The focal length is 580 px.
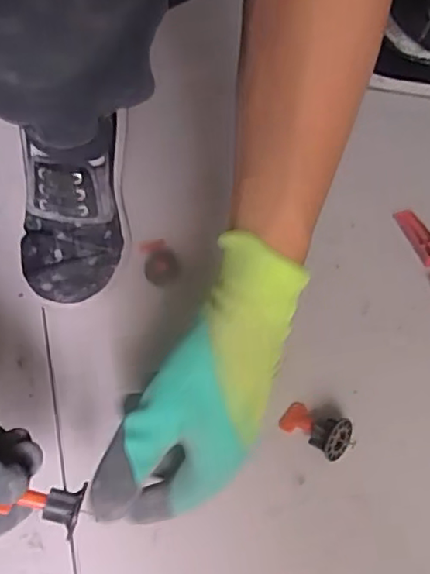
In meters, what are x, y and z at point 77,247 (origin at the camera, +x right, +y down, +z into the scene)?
(-0.125, -0.035, 0.538)

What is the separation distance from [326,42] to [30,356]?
0.355 meters

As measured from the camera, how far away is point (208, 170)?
0.623 m

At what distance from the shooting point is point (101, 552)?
40.5 cm

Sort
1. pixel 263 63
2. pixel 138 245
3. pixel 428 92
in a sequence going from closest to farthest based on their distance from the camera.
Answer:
1. pixel 263 63
2. pixel 138 245
3. pixel 428 92

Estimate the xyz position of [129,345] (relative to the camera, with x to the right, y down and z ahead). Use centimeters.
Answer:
(-7.5, 5.2, 51.0)

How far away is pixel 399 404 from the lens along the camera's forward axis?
1.542ft

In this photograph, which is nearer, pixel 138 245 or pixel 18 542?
pixel 18 542

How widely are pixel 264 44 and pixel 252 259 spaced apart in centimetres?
11.6

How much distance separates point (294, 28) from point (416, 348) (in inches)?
11.24

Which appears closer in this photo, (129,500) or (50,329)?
(129,500)

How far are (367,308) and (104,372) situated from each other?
0.236 m

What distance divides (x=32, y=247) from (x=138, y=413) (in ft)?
0.971

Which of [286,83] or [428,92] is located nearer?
[286,83]

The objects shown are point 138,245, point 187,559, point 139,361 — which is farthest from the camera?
point 138,245

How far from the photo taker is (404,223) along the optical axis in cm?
56.6

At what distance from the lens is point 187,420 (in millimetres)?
295

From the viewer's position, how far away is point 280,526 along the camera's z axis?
0.415 m

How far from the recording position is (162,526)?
0.415m

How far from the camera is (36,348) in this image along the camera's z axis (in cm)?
52.2

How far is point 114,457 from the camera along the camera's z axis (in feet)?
0.957

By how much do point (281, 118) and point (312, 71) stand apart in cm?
2.7

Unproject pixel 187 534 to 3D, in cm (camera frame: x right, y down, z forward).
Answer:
(-2.0, 18.2, 41.4)
